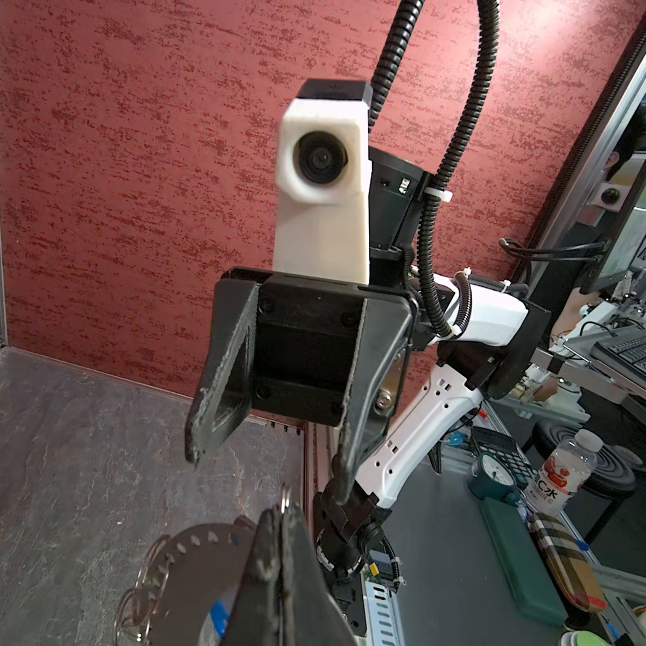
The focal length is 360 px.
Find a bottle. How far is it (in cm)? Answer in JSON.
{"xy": [570, 465], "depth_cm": 69.6}
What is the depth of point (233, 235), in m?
0.70
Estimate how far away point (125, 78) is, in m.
0.61
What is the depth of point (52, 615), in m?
0.41
